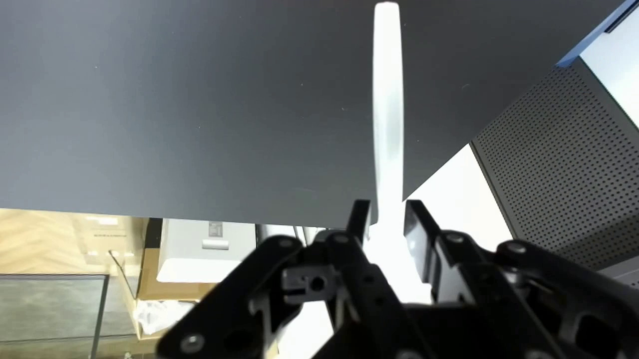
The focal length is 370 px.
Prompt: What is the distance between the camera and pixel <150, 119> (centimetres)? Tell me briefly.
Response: Pixel <150, 119> is at a depth of 38.8 centimetres.

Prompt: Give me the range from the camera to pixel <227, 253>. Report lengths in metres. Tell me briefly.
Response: Looking through the camera, pixel <227, 253> is about 1.535 metres away.

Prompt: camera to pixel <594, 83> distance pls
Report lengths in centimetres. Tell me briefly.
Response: Pixel <594, 83> has a depth from the camera of 74.6 centimetres.

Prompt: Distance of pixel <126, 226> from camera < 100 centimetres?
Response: No.

